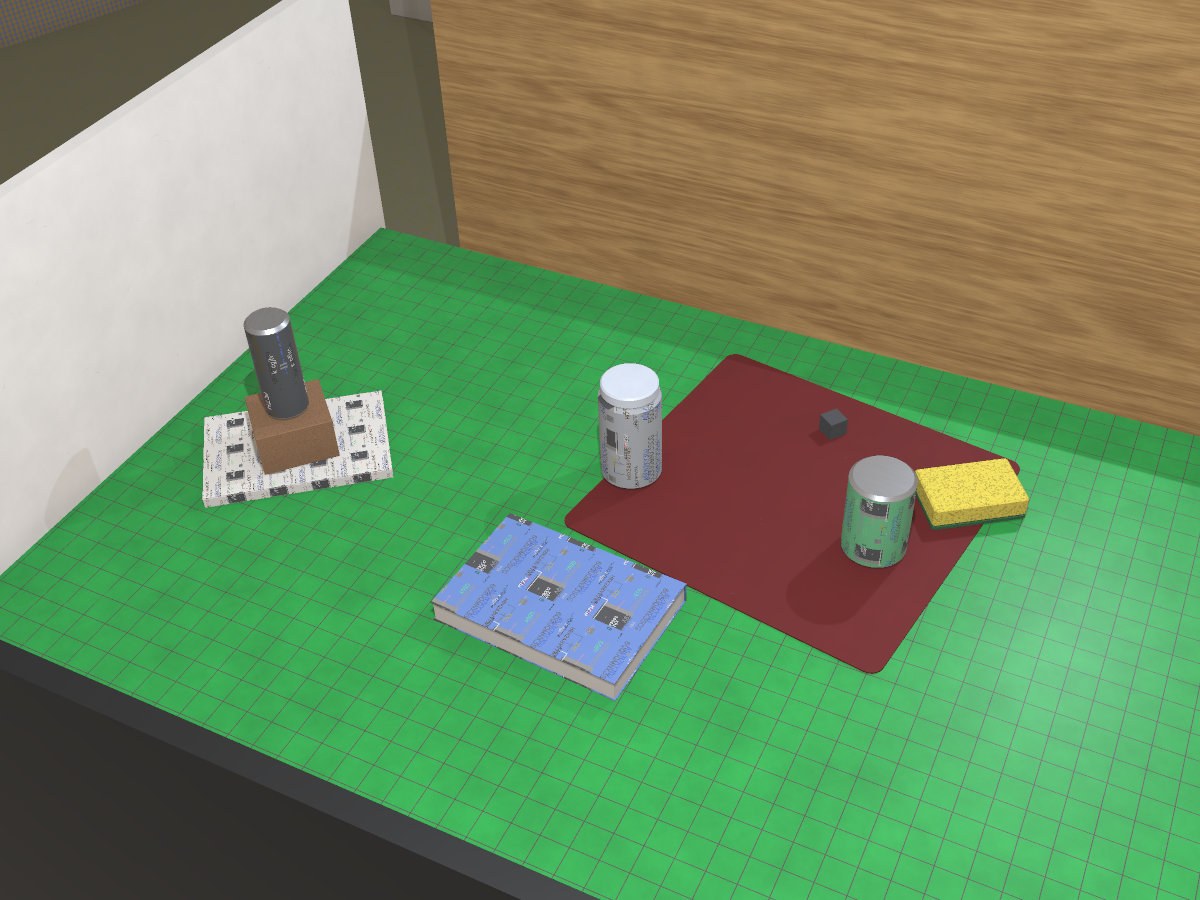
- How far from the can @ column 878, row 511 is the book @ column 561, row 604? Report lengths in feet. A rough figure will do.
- 1 ft
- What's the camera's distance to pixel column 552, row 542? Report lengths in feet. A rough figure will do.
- 5 ft
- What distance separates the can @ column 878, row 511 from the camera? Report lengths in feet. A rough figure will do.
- 5 ft
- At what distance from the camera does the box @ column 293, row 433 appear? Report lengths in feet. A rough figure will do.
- 5 ft
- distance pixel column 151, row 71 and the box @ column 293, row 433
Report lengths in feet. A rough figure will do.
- 9 ft
